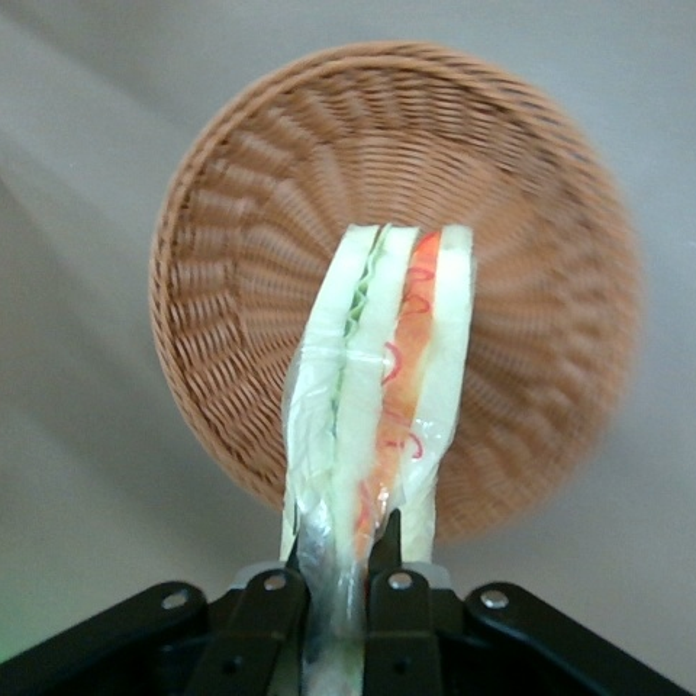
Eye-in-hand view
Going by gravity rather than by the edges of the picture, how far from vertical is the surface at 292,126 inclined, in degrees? 35
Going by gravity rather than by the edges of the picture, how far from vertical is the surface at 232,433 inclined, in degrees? 36
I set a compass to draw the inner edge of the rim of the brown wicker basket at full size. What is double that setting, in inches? 10.6
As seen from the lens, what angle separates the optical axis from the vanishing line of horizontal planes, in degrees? 70
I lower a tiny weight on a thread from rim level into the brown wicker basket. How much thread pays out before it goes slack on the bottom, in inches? 1.9
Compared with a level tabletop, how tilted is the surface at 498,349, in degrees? 3
